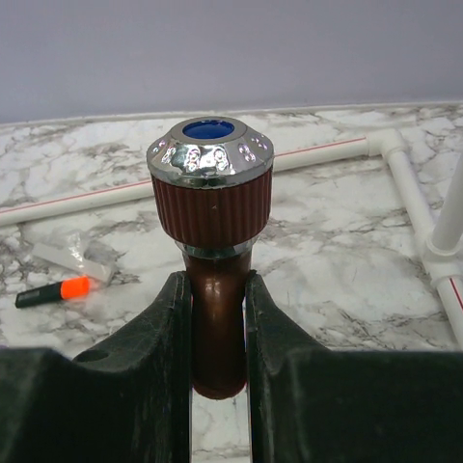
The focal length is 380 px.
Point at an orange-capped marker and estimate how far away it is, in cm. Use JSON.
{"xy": [70, 288], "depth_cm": 50.4}
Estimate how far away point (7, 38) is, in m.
0.64
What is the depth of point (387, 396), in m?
0.03
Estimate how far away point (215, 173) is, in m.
0.10
